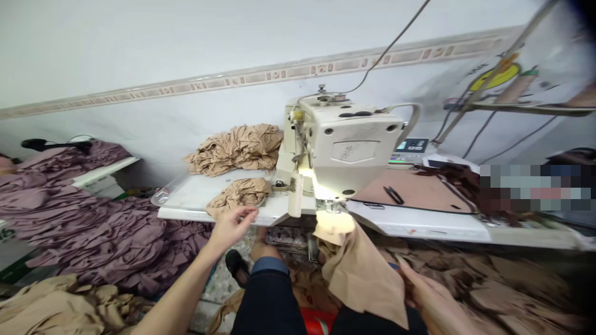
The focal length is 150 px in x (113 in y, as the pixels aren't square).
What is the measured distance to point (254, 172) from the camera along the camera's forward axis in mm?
679

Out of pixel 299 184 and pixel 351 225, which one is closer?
pixel 299 184

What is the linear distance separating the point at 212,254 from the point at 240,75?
35.09 inches

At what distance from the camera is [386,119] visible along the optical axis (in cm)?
17.6

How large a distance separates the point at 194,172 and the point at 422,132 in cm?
113.6

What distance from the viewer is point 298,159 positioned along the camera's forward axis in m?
0.254

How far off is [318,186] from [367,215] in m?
0.326

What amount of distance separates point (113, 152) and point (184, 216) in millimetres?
1012

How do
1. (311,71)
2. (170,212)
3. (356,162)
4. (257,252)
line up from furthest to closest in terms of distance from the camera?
(311,71), (257,252), (170,212), (356,162)

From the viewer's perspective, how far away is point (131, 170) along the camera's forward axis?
1064 millimetres

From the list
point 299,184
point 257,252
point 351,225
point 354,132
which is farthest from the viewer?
point 257,252

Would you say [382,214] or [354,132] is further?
[382,214]

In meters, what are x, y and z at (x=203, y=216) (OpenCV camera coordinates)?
(-0.330, 0.227, 0.466)

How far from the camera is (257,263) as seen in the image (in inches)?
20.63

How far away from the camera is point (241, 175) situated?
66.7cm

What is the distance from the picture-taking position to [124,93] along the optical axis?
0.624 m

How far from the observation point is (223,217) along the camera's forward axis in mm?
308

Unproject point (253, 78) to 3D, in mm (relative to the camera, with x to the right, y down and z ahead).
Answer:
(-209, -553, 673)

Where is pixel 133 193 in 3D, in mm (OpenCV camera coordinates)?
(-1570, 331, 1134)

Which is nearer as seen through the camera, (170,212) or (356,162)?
(356,162)

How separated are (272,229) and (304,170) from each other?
3.783 feet

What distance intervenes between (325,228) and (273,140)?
54.3cm

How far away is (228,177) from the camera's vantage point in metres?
0.652
